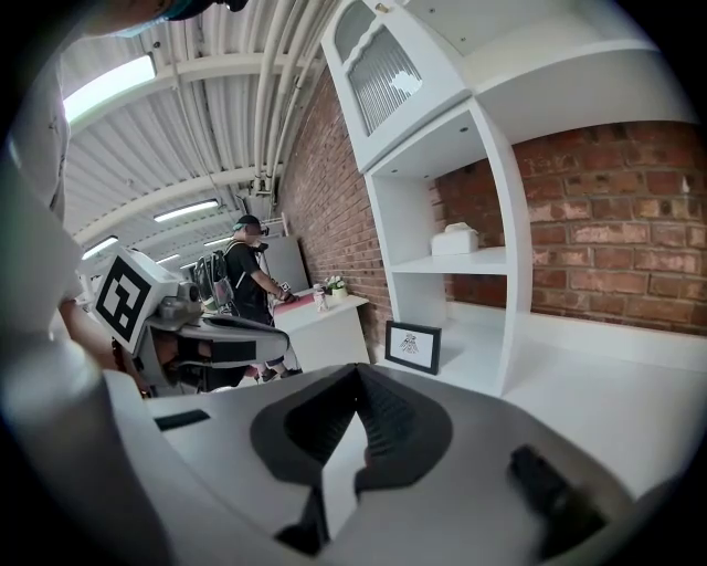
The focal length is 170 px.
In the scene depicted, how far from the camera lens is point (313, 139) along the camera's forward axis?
118.7 cm

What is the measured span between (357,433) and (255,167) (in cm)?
292.0

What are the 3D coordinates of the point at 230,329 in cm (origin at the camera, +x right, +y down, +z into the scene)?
(-12.1, 4.6, 13.4)

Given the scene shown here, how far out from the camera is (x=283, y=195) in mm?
2644

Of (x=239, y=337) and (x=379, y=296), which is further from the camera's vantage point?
(x=379, y=296)

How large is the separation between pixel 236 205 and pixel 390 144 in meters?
4.281

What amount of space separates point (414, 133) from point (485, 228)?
0.374m

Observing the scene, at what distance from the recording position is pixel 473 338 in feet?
1.329

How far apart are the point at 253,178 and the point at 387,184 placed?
3.056 m

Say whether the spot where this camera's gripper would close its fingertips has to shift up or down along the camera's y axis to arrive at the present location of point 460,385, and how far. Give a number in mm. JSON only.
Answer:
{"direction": "down", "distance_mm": 166}

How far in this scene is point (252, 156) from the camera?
2001mm

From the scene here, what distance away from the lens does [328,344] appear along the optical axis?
1012mm

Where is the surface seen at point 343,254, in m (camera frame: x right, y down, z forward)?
(-0.109, -0.215, 1.318)

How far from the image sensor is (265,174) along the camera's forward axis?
2.164 metres

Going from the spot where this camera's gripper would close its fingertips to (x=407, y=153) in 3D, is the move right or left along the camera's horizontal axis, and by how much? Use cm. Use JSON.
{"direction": "right", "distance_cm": 10.8}

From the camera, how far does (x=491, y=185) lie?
374 mm

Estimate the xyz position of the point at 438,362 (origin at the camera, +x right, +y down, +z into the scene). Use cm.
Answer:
(18.8, 18.6, 34.2)

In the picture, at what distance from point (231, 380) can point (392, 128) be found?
0.468 meters

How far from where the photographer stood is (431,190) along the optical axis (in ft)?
1.803

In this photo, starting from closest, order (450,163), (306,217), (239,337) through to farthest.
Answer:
(239,337) < (450,163) < (306,217)

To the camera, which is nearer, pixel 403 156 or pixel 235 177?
pixel 403 156

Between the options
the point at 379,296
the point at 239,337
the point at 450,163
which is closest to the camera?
the point at 239,337

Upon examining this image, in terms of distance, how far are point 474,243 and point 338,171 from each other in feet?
3.377

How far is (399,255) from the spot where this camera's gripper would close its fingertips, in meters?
0.356

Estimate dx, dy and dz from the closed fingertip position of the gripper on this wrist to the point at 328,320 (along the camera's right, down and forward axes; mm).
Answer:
(-164, 181, 889)

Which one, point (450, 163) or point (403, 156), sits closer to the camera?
point (403, 156)

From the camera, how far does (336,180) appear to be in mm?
1079
